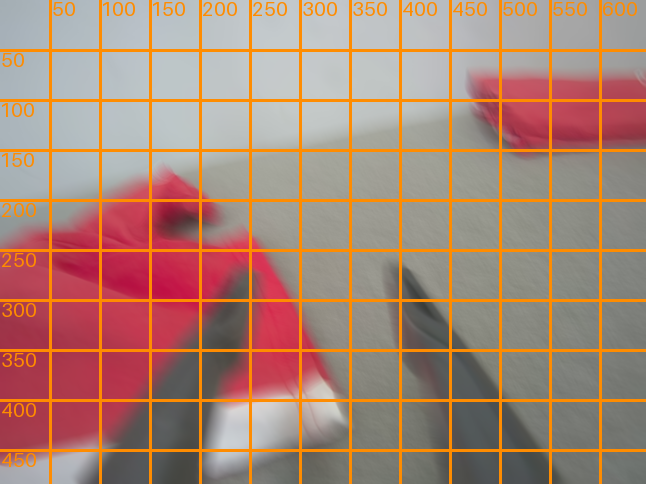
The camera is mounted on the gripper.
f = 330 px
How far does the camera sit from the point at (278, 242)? 25.3 centimeters
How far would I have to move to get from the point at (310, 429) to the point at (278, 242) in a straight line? 14.3 centimeters
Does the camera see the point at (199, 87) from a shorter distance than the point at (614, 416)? no
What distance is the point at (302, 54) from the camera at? 56.1 centimeters
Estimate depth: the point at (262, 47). 55.8 centimeters
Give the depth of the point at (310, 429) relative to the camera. 13.9 centimeters
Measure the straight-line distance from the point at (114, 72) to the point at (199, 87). 14.6 centimeters
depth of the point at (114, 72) 58.9 centimeters
